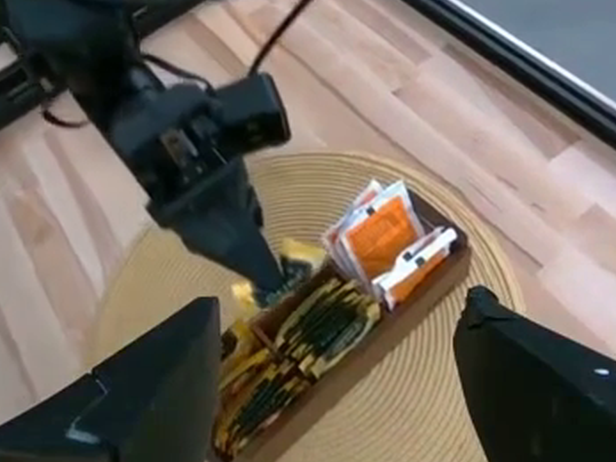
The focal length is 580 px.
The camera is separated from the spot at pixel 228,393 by 39.3 cm.
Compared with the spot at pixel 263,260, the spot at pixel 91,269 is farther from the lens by 20.4 cm.
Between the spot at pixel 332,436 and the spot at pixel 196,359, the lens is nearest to the spot at pixel 196,359.
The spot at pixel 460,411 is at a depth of 42.6 cm.
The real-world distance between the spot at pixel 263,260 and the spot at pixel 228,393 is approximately 10.6 cm.
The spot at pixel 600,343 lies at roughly 43.4 cm from the camera.
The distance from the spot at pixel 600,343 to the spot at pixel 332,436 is 21.1 cm.
